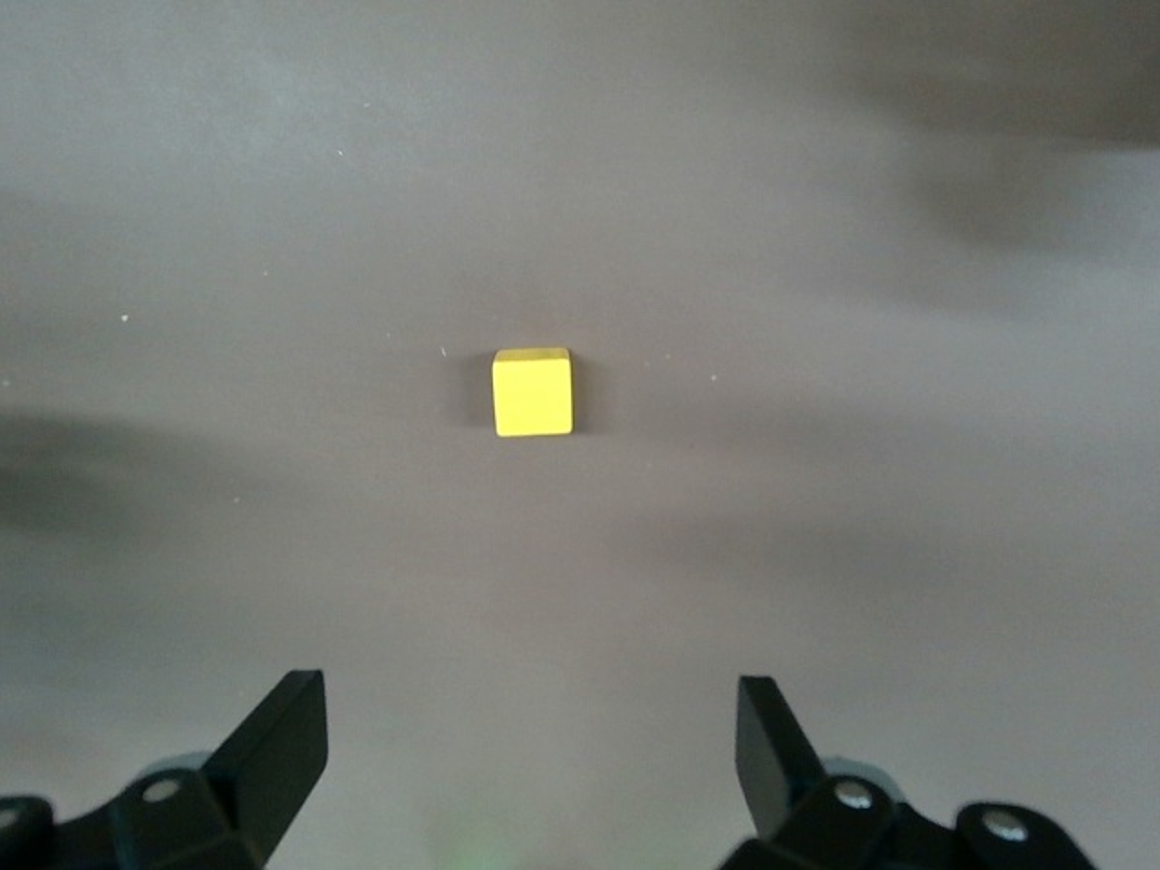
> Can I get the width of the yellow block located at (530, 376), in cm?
4.9cm or so.
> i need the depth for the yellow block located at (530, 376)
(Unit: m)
I'd estimate 0.447m.
